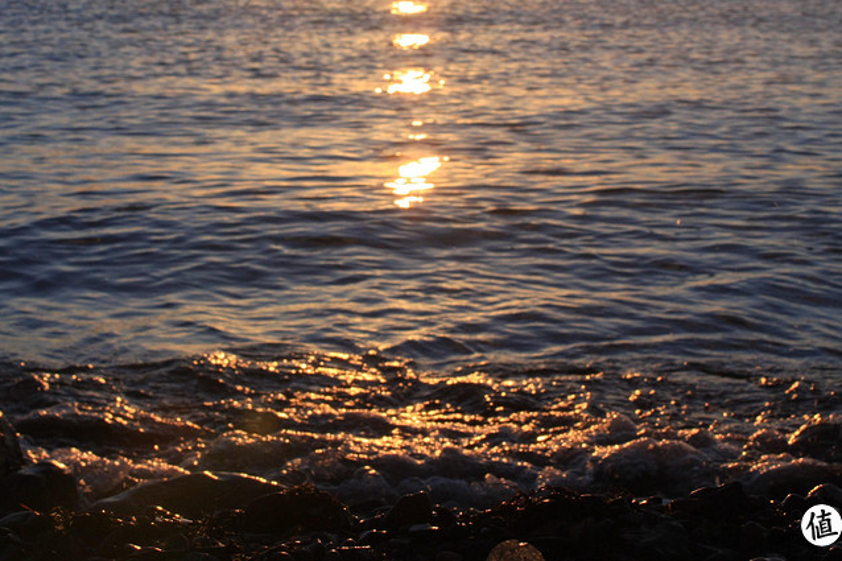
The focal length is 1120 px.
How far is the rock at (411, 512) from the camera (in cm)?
661.3
